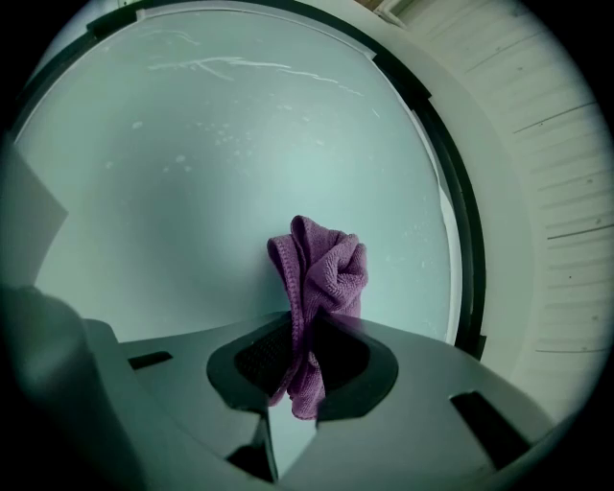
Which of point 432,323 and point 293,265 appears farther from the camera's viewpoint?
point 432,323

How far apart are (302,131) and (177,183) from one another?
5.44 inches

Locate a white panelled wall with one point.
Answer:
(547, 173)

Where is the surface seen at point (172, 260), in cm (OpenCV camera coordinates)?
(-9.8, 1.4, 8.3)

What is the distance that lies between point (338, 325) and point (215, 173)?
0.475 feet

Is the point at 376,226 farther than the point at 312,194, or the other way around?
the point at 376,226

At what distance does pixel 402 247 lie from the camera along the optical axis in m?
0.187

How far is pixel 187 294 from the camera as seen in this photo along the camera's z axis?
3.33 inches

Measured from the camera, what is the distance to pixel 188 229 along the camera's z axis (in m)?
0.090

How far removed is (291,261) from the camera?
0.101 meters

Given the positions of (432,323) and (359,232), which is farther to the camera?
(432,323)

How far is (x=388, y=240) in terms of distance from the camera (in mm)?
174

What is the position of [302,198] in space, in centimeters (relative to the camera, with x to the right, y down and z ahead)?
(-0.4, -4.0, 13.1)

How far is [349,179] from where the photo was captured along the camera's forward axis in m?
0.160

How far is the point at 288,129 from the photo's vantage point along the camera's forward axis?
135 millimetres

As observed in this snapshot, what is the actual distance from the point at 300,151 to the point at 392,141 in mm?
230

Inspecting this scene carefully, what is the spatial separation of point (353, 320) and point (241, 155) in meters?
0.158

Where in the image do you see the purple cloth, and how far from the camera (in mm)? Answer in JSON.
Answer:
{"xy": [321, 279], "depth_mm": 92}

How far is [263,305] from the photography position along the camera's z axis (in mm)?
107
